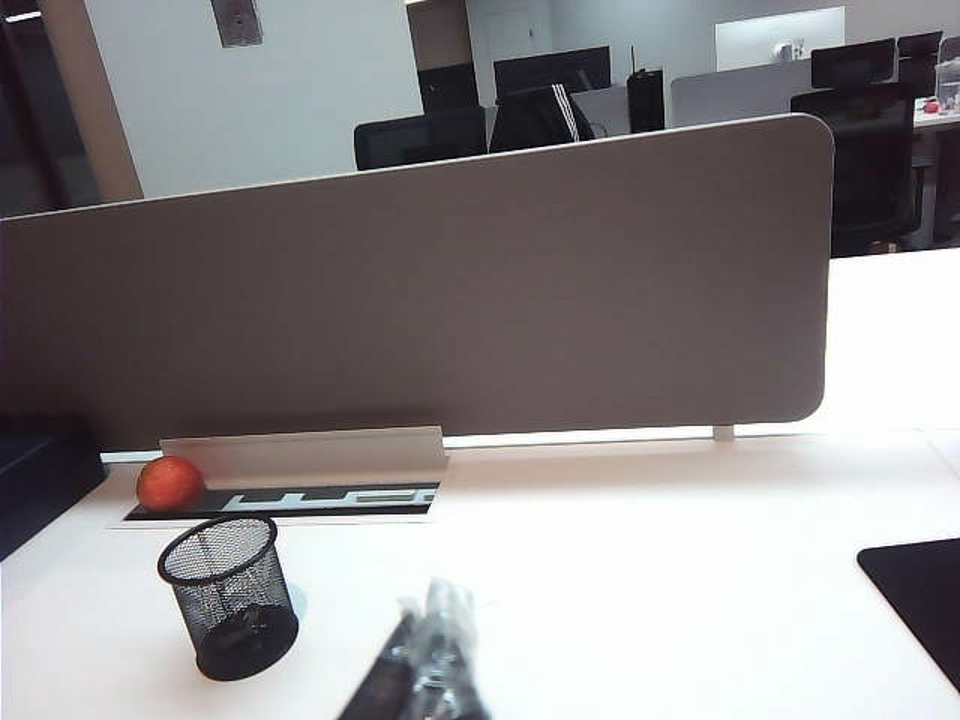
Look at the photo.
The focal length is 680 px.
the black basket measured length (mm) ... 127
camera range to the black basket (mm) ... 524
